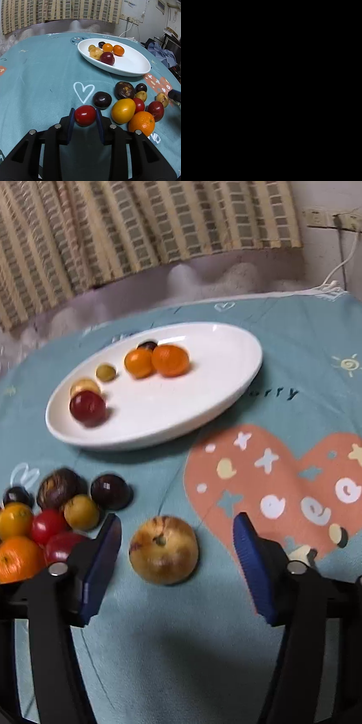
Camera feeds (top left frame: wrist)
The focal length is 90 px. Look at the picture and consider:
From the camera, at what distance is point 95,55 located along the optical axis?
21.5 cm

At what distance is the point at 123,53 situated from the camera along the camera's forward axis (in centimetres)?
30.5

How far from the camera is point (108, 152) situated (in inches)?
3.75

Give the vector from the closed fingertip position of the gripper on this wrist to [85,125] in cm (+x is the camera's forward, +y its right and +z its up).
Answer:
(-2.2, 0.3, -1.6)

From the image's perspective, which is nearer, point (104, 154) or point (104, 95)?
point (104, 154)

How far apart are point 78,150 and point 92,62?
184mm

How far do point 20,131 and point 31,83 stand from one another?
0.103 metres

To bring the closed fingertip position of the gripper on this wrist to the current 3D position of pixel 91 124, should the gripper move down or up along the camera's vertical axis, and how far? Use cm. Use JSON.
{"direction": "down", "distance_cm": 2.0}

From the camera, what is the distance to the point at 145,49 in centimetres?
43.0

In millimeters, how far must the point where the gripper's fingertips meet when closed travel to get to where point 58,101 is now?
48

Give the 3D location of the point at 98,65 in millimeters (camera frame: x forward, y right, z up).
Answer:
(197, 18, 58)

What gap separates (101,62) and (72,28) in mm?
939

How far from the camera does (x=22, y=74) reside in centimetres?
16.3

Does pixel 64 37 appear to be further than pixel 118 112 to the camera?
Yes

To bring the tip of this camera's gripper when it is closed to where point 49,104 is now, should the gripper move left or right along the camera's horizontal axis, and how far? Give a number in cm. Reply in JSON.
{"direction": "left", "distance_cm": 6.1}

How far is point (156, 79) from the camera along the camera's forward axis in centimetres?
23.3

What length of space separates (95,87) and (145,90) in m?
0.114

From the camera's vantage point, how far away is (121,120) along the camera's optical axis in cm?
11.3

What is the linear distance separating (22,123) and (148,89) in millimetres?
289

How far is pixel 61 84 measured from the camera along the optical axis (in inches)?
6.49

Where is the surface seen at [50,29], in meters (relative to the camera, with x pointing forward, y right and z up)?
(0.728, -0.455, 0.720)

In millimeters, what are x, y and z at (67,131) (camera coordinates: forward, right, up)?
(71, -21, -38)

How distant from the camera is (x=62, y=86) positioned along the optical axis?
0.163m

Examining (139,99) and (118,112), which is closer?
(118,112)

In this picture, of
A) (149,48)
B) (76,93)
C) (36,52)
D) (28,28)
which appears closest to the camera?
(76,93)

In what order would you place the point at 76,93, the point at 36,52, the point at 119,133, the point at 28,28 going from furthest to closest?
the point at 28,28, the point at 36,52, the point at 76,93, the point at 119,133

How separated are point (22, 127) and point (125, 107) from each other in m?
0.161
